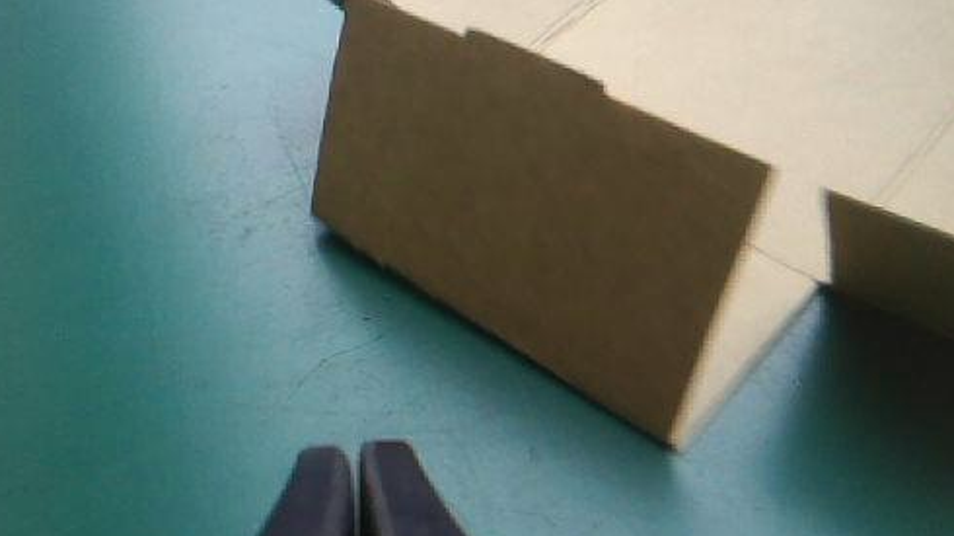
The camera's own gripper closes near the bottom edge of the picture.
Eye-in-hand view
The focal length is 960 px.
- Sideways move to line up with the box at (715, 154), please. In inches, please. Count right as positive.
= 4.4
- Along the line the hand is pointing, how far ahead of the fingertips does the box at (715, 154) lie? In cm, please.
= 18.0
